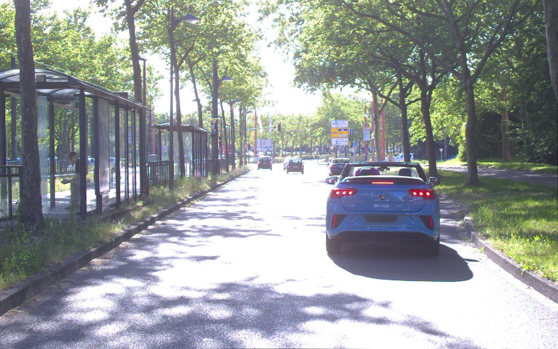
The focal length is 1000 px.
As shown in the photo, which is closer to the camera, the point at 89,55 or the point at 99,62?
the point at 89,55

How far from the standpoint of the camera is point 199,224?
70.4 ft

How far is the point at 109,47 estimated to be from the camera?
76437 mm

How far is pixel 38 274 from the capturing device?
11171 mm

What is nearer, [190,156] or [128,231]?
[128,231]

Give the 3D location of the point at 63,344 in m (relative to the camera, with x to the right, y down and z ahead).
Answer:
(-1.70, 1.38, 7.94)

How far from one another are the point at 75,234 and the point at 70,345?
7075 millimetres

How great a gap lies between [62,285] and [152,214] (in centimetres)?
1009

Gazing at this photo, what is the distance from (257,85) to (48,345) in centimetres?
6824

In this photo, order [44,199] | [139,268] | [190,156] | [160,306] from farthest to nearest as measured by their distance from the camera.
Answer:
[190,156] > [44,199] > [139,268] > [160,306]

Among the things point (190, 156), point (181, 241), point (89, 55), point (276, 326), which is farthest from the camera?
point (89, 55)

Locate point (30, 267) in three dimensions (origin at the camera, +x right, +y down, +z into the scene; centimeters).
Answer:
(-284, 110, 1147)

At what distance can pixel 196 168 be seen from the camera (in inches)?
1687

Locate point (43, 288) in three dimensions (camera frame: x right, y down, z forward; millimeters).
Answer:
(-2501, 1247, 10668)

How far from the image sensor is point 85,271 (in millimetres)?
12890

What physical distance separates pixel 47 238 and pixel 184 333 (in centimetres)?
619

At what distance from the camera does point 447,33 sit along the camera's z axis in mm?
43579

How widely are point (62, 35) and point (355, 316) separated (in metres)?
56.0

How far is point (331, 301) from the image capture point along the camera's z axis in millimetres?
10608

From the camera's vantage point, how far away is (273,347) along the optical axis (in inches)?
315

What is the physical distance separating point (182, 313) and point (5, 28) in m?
43.2

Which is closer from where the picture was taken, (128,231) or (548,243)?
(548,243)

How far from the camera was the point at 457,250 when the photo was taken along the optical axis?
16381mm
